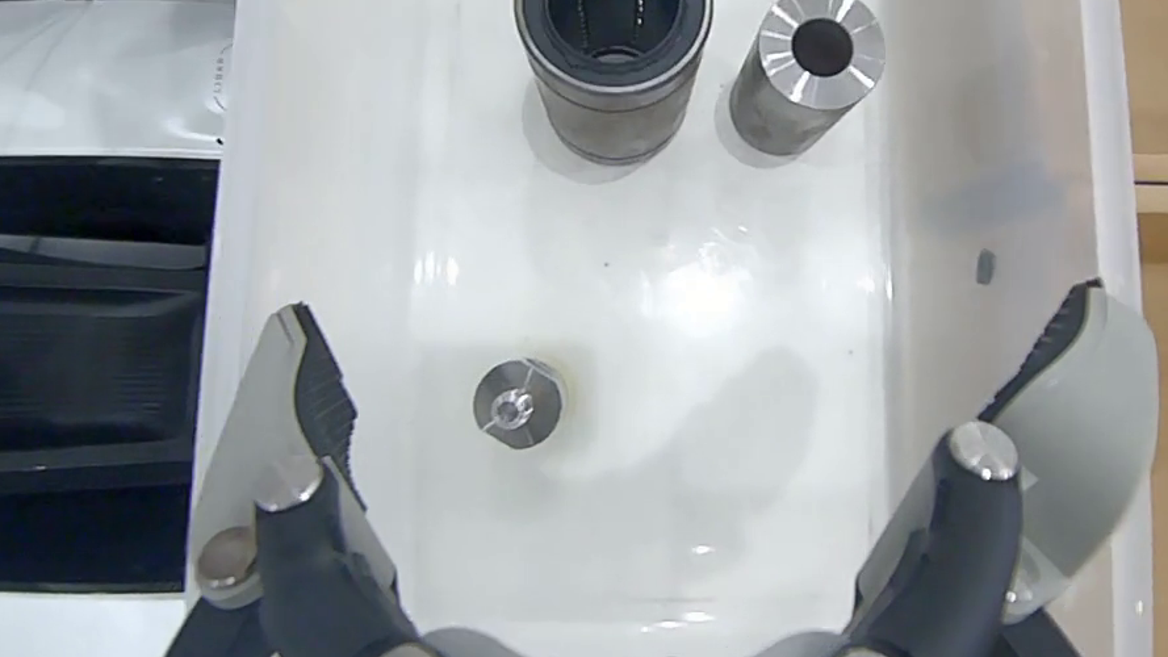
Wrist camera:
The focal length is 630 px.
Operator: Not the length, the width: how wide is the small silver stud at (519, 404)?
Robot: 24 mm
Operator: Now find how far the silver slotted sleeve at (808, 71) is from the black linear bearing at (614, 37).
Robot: 69 mm
